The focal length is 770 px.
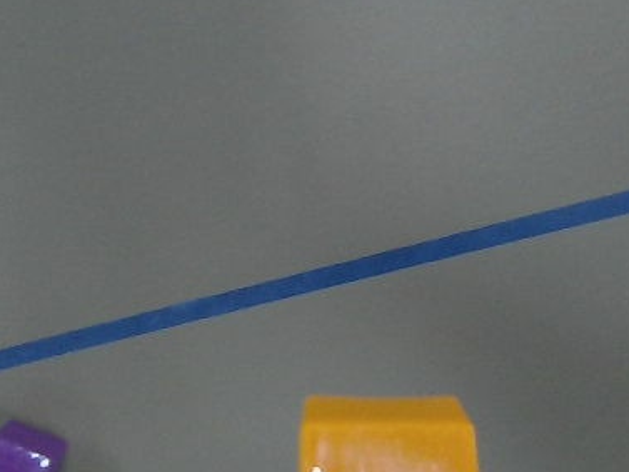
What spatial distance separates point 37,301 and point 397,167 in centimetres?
18.0

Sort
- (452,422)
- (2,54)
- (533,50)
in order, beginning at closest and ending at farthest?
(452,422) → (533,50) → (2,54)

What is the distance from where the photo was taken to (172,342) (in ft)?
1.192

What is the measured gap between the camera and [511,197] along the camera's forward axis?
336mm

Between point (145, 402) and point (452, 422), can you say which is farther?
point (145, 402)

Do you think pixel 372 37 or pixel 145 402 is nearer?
pixel 372 37

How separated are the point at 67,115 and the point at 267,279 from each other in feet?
0.386

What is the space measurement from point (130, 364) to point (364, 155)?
0.483 ft

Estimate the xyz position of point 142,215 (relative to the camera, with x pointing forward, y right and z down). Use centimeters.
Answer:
(35.4, -7.9, -0.9)

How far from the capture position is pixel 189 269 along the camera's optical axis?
0.356 meters

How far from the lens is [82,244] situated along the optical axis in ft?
1.179

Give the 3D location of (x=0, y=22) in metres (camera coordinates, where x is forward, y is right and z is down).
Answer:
(0.345, -0.142, -0.097)

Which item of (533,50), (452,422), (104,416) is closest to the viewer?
(452,422)

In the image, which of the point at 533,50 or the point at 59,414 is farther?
the point at 59,414

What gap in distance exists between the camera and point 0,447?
0.360 m

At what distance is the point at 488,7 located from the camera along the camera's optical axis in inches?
12.70

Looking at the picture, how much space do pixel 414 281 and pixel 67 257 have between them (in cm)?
16.1

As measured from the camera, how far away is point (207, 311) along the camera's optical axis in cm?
35.9

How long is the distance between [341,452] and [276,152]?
0.715 ft

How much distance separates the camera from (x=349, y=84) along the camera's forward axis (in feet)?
1.097

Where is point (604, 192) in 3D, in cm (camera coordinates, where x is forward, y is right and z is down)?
(33.1, 12.5, -1.9)

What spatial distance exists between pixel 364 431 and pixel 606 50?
24.2 cm

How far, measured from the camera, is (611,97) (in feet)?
1.063
